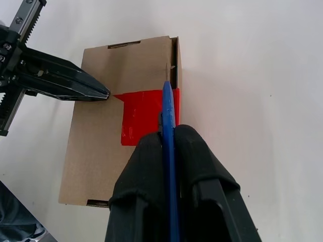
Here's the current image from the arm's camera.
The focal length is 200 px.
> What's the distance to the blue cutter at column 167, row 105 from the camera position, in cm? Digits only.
9.9
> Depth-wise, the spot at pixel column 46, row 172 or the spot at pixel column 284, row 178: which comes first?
spot at pixel column 284, row 178
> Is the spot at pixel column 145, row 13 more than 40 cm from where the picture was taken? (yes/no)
No
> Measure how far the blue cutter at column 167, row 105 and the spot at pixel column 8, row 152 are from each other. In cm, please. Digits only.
27.6
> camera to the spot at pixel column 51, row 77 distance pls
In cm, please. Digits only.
16.0
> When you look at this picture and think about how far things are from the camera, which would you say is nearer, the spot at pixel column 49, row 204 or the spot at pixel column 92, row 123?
spot at pixel column 92, row 123
